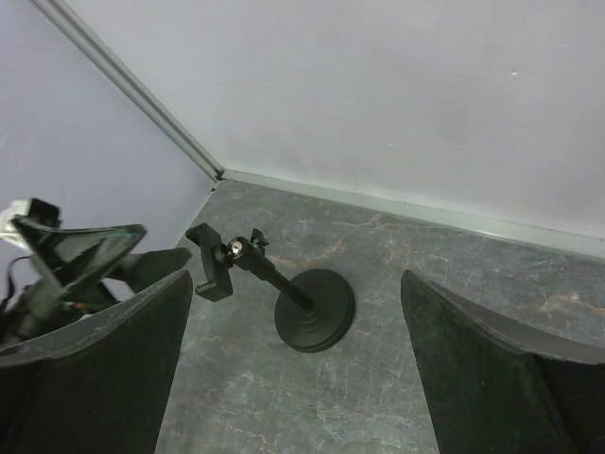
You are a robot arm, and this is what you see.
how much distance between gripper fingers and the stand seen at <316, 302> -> 33.6 centimetres
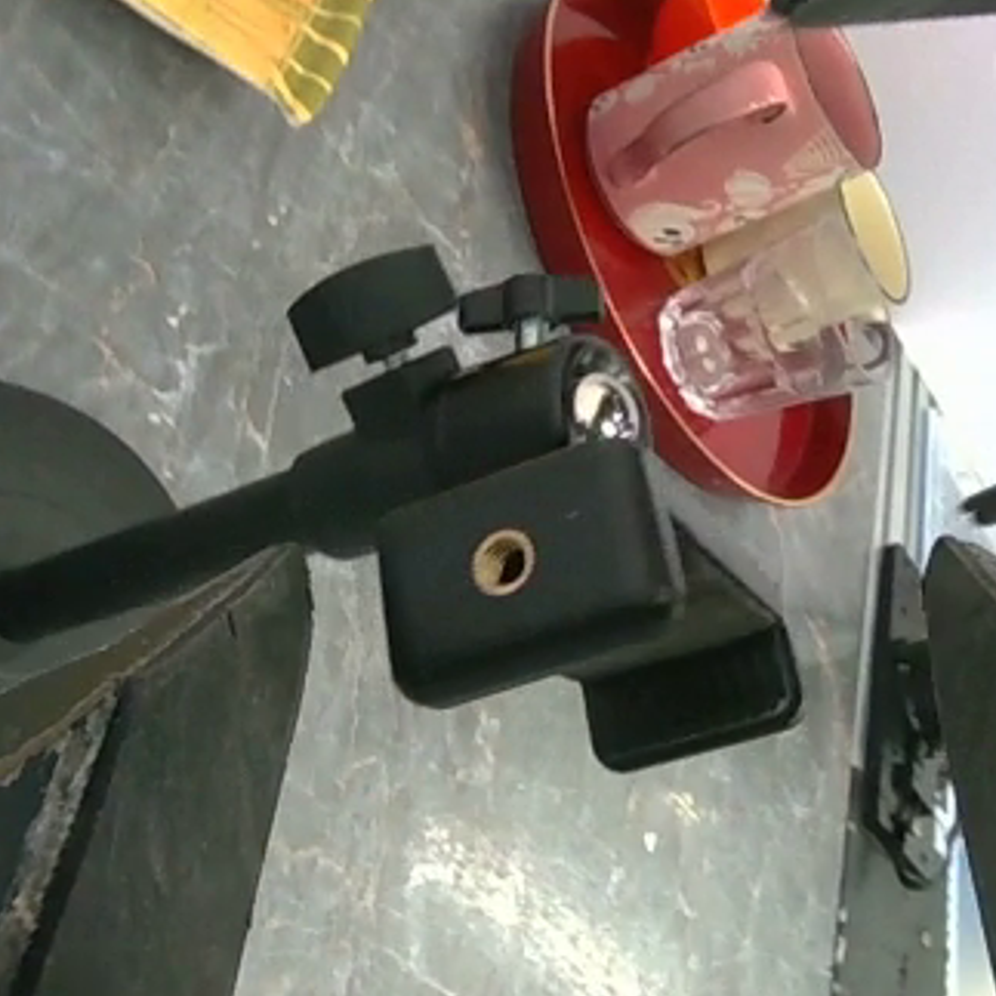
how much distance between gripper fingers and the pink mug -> 39.8 centimetres
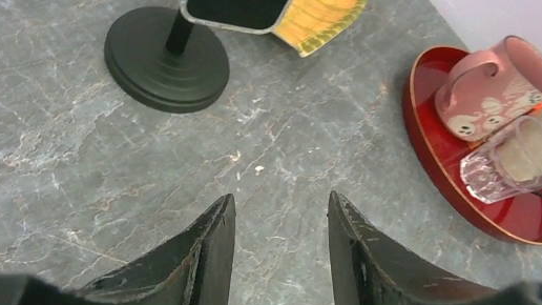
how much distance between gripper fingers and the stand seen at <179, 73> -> 24.9 centimetres
